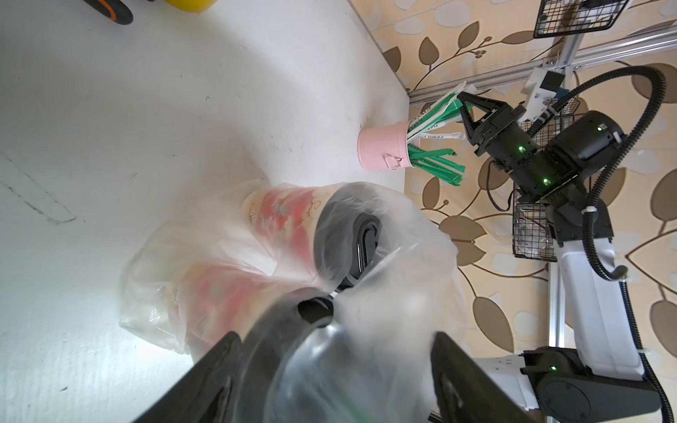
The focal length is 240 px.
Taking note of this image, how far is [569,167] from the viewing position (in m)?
0.341

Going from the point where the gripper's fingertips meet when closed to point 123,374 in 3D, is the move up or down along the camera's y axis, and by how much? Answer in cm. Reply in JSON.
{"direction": "down", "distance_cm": 8.5}

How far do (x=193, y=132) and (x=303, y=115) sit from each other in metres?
0.181

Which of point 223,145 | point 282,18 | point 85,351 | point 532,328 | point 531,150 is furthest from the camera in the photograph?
point 532,328

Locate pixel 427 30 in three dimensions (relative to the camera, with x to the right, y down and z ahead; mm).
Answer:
(223, -421, 586)

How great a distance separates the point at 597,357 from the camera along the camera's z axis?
0.331m

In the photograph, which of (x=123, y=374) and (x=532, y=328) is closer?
(x=123, y=374)

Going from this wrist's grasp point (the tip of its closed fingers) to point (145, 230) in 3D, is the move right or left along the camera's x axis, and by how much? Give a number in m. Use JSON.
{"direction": "left", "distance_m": 0.178}

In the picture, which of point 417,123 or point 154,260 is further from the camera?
point 417,123

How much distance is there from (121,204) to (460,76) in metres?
0.874

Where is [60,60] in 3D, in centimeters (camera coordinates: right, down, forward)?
(-20.4, -10.3, 17.2)

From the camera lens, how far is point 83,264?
0.185m

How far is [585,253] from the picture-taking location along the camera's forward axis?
330 millimetres

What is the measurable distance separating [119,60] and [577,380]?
0.633m

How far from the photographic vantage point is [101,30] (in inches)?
7.44

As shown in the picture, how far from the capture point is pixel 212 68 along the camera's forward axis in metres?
0.263

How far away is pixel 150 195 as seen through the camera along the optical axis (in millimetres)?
220

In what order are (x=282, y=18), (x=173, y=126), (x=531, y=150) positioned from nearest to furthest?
(x=173, y=126) → (x=282, y=18) → (x=531, y=150)

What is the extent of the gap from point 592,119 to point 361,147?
0.364 metres

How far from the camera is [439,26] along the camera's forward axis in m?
0.572

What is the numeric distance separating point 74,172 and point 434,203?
2.717 ft

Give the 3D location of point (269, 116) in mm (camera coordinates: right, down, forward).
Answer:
(-96, -123, 329)

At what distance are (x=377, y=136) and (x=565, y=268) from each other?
37.9cm

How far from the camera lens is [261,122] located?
0.319 m

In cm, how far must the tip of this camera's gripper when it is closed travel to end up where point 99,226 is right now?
22.1

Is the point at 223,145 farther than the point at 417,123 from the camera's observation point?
No

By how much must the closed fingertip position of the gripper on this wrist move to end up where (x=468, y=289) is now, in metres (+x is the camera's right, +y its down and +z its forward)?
(0.407, 0.181, 0.642)
